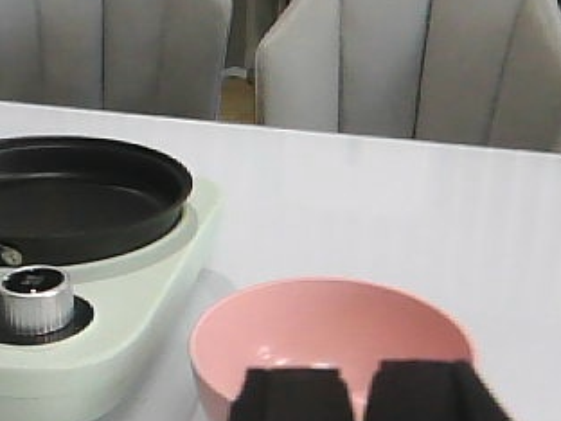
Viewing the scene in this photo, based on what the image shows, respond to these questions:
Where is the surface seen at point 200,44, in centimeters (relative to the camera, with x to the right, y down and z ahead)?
(-15.5, -32.4, 172.7)

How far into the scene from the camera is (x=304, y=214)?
706 mm

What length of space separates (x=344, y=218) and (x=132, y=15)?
3.945 feet

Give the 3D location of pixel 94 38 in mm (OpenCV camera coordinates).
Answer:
(-373, -346, 1805)

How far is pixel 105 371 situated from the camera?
39.5 centimetres

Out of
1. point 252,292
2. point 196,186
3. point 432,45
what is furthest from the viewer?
point 432,45

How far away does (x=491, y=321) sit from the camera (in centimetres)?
55.8

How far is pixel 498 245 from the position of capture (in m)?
0.670

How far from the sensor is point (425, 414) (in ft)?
0.337

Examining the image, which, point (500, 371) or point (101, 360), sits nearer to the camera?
point (101, 360)

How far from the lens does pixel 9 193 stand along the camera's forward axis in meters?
0.564

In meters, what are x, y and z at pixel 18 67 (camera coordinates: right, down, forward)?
(-0.499, -0.274, 1.732)

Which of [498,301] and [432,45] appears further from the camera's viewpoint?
[432,45]

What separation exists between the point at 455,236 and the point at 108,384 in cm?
35.9

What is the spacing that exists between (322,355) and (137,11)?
1.438 meters

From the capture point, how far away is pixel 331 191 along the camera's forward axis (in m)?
0.756

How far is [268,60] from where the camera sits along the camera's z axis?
127.7 centimetres

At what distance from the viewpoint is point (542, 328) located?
55.3cm

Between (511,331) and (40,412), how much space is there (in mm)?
292

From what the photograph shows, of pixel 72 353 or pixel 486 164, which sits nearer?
pixel 72 353

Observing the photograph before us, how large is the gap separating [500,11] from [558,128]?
0.680 ft

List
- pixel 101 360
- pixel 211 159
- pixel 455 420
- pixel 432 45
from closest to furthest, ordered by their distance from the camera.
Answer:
1. pixel 455 420
2. pixel 101 360
3. pixel 211 159
4. pixel 432 45

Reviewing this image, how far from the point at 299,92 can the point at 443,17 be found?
252 mm
